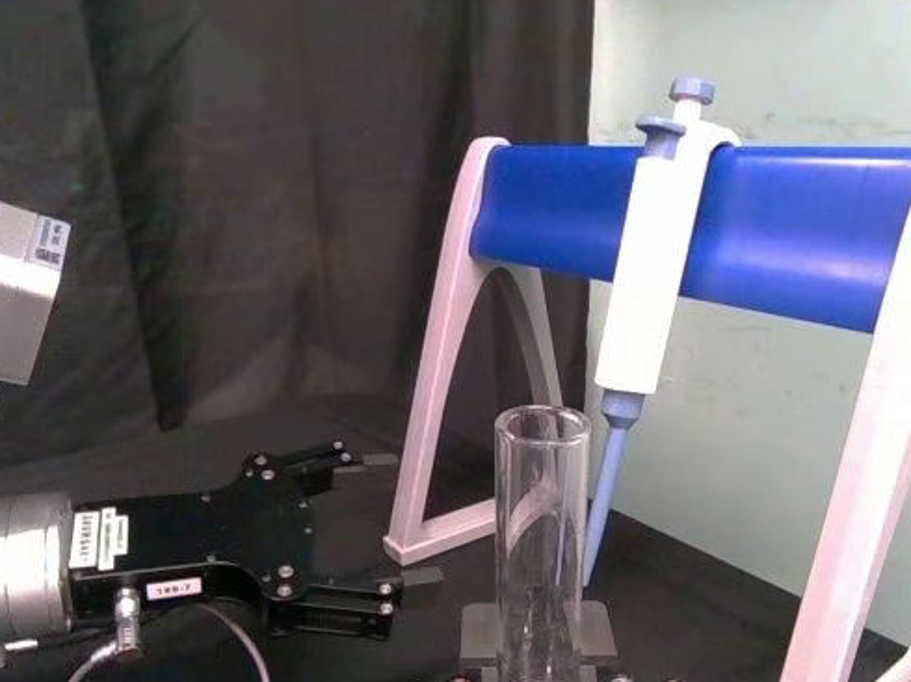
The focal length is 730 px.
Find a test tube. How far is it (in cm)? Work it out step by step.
Location: (540, 426)
Opposite edges: (497, 590), (580, 590)
Span in pixels = 580 - 497 = 83 px
Physical span: about 1.6 cm
Depth = focal length * physical span / span in pixels = 730 * 1.6 / 83 = 14.1 cm
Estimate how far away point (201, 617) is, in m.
0.437
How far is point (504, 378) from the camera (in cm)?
90.2
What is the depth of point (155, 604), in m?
0.300
